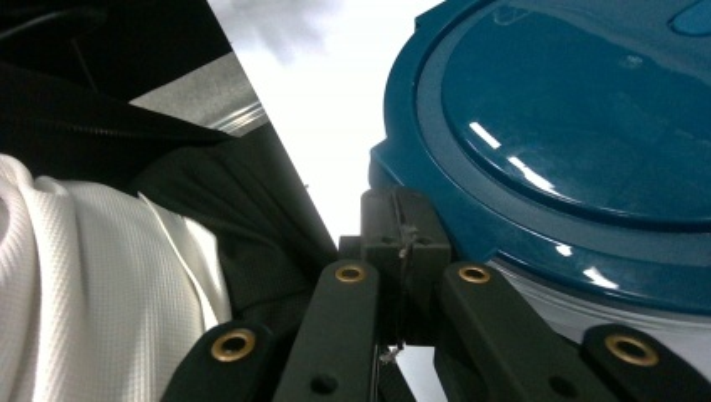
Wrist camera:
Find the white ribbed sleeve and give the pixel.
x=93, y=277
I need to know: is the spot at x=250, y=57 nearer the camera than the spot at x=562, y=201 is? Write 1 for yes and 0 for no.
0
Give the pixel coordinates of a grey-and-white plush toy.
No grey-and-white plush toy in this image
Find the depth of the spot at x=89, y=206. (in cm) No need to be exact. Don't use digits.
Twenty-four centimetres
